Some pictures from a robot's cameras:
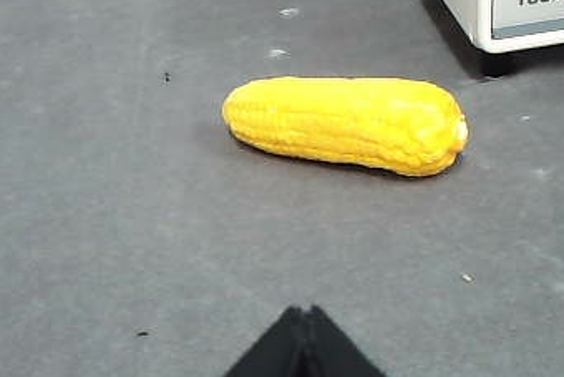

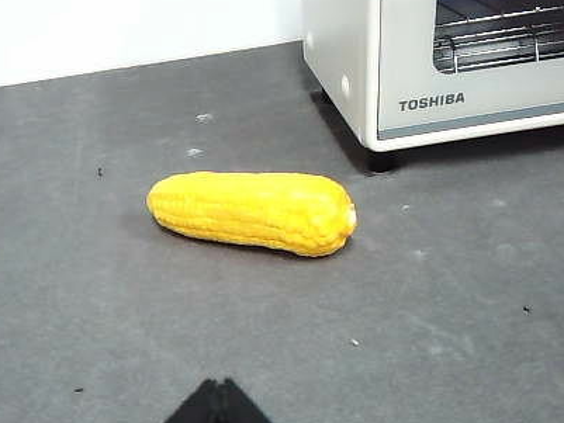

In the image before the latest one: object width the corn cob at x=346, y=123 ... 4.2 centimeters
